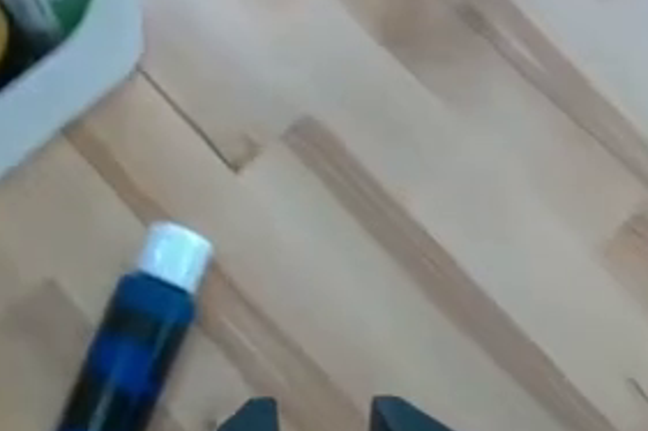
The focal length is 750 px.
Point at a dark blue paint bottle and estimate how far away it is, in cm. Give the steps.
Location: (151, 305)
Edges: (97, 333), (172, 365)
Span in the image = √((172 − 97)² + (365 − 333)²) = 82 px
Real span ≈ 3.1 cm
Distance = focal length × real span ÷ span in the image = 750 × 3.1 ÷ 82 = 28.4 cm
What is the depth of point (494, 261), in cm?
31.7
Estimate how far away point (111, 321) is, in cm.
28.8
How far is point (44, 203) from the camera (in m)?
0.325
